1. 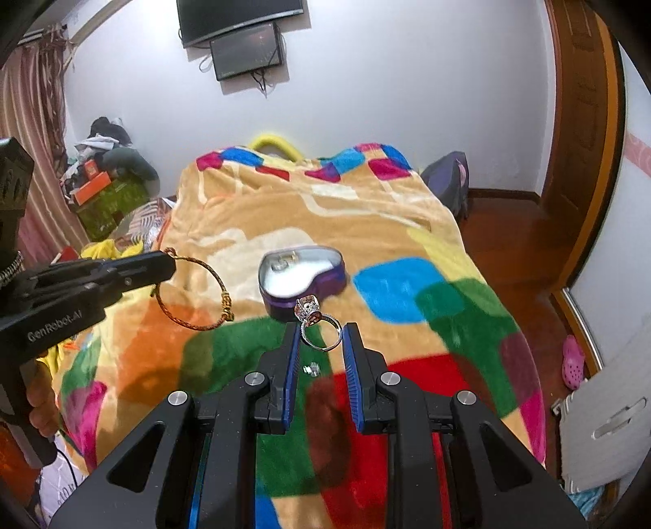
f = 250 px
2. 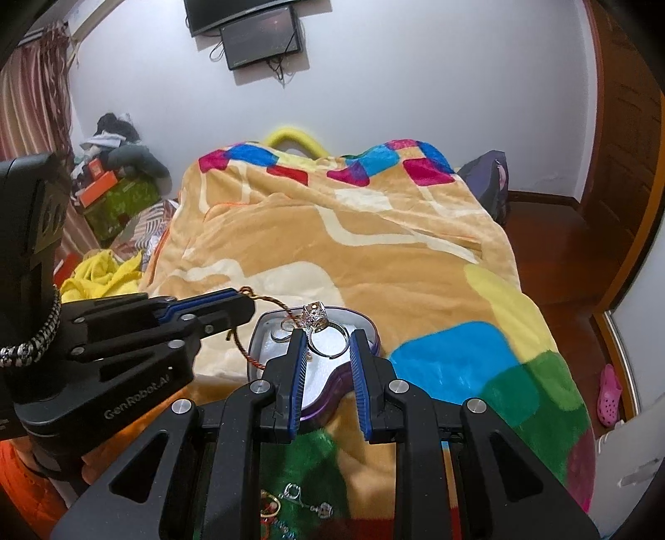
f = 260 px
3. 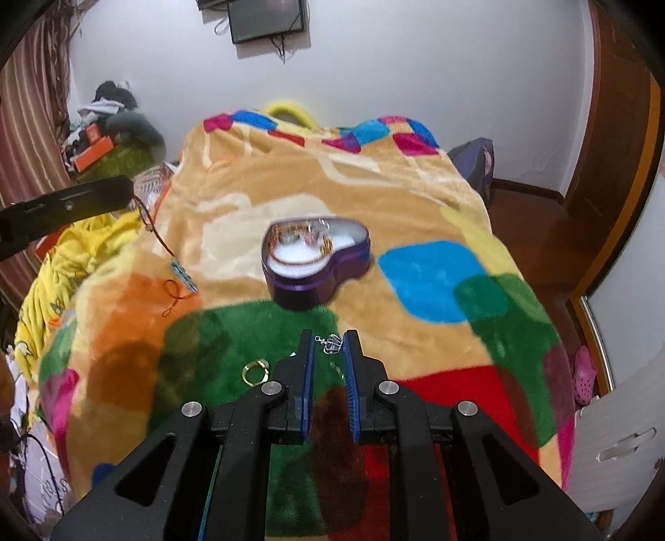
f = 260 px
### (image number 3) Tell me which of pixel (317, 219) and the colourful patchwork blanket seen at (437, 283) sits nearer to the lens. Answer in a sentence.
Of the colourful patchwork blanket seen at (437, 283) and pixel (317, 219), the one nearer the lens is the colourful patchwork blanket seen at (437, 283).

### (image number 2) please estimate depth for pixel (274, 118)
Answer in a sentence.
The depth of pixel (274, 118) is 46.9 inches.

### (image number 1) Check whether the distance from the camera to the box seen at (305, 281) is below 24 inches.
Yes

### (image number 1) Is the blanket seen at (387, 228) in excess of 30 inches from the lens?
No

